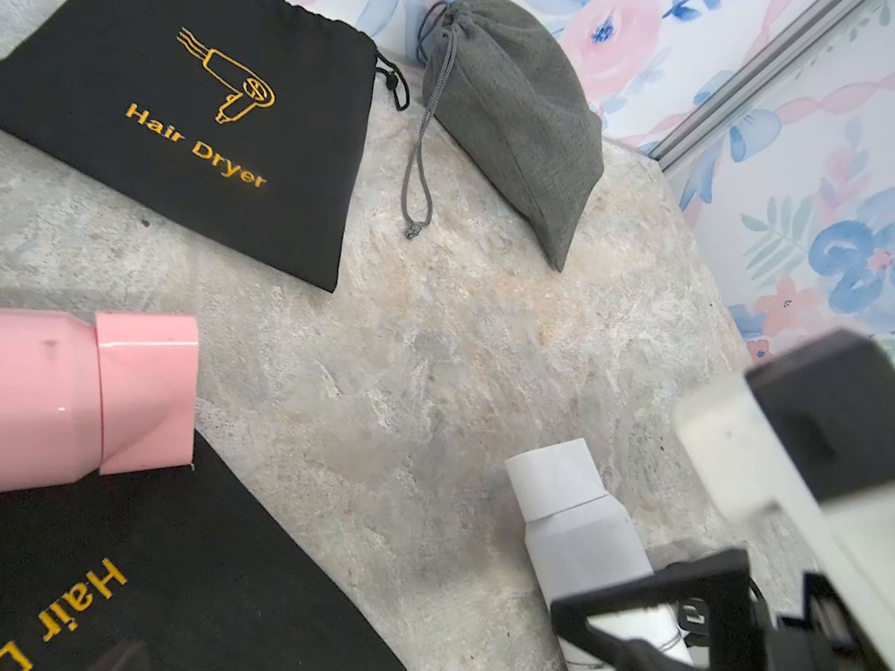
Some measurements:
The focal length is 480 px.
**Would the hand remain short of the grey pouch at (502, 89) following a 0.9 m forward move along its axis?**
no

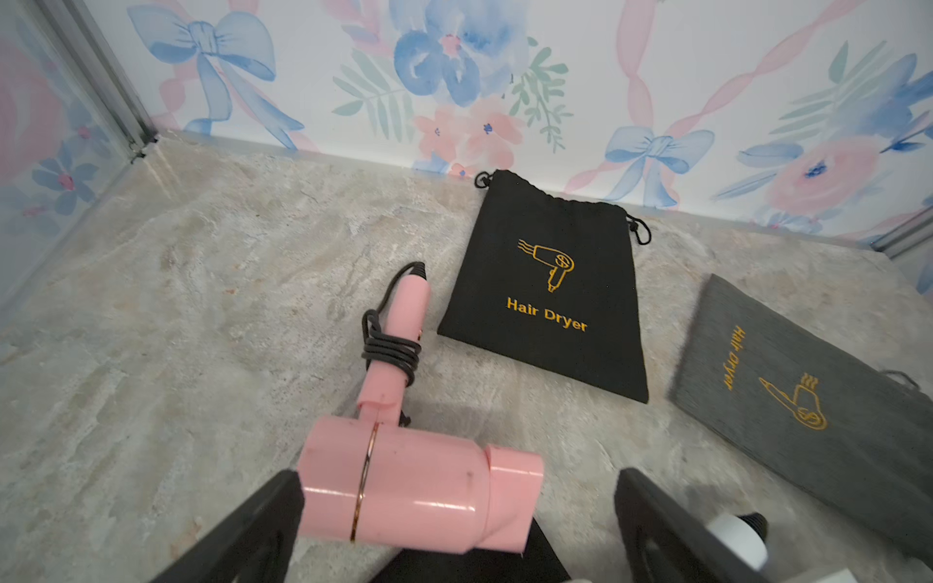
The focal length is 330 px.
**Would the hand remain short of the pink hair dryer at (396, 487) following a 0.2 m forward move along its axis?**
no

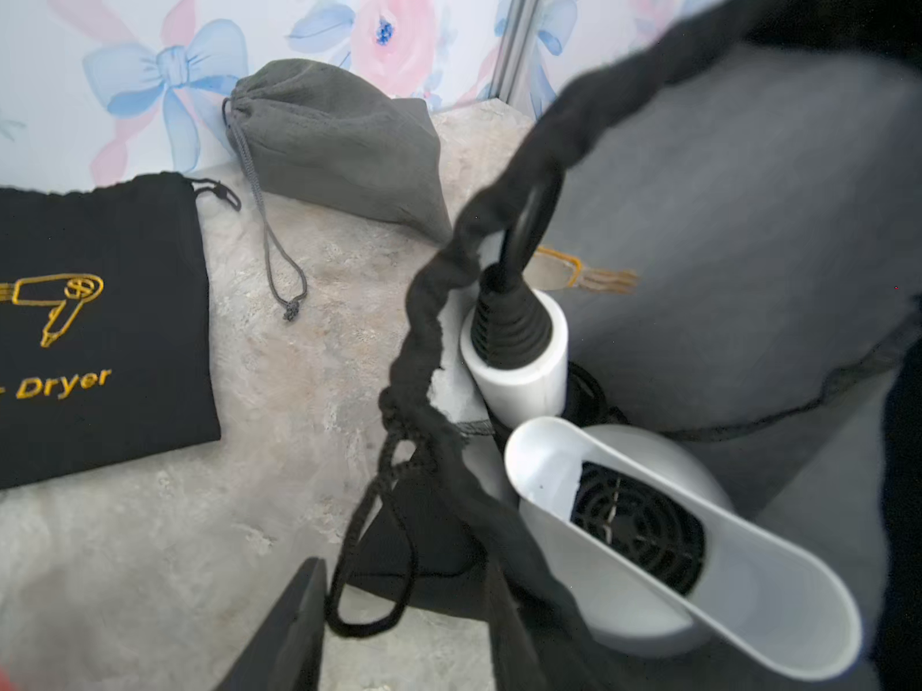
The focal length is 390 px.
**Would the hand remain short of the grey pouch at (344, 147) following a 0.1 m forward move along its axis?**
yes

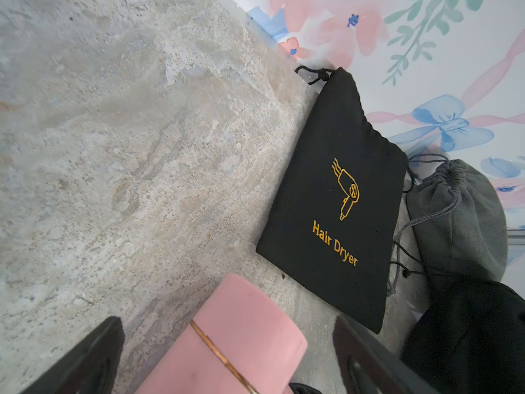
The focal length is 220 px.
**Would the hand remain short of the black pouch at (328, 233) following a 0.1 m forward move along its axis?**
yes

